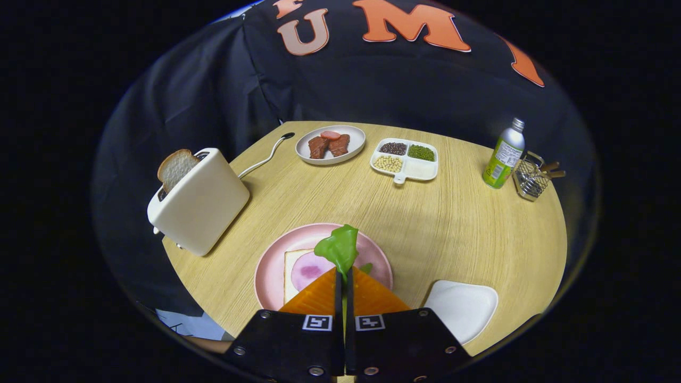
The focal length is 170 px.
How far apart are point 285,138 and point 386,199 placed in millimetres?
490

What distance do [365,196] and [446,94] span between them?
0.496 m

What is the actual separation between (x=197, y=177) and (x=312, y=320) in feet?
1.074

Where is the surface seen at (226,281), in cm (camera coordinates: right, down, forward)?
(-23.5, 18.8, 24.7)

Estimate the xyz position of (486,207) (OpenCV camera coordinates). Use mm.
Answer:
(286, 20, 269)

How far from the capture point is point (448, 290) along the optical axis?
7.25 inches

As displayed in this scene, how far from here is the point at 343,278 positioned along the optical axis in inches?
4.76

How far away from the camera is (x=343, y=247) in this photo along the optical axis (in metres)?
0.148

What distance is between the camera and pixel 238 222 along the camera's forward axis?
35.0 cm

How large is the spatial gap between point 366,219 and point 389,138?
29.1 cm

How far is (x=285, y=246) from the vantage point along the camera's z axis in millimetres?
269

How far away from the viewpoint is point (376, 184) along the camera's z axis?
0.367 metres

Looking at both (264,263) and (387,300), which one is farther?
(264,263)

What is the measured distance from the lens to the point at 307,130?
627 mm

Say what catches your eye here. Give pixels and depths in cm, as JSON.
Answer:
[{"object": "table", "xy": [452, 223], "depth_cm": 26.7}, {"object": "leafy greens", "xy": [338, 249], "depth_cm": 14.7}, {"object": "bread slice", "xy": [289, 265], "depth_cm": 23.3}, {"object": "white tray", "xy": [463, 308], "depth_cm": 15.5}, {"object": "pink plate", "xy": [269, 271], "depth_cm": 23.7}, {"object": "toaster", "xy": [199, 199], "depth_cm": 24.8}]

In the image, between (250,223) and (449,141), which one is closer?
(250,223)

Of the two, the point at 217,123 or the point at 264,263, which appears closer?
the point at 264,263

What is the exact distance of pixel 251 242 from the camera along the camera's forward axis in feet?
1.013
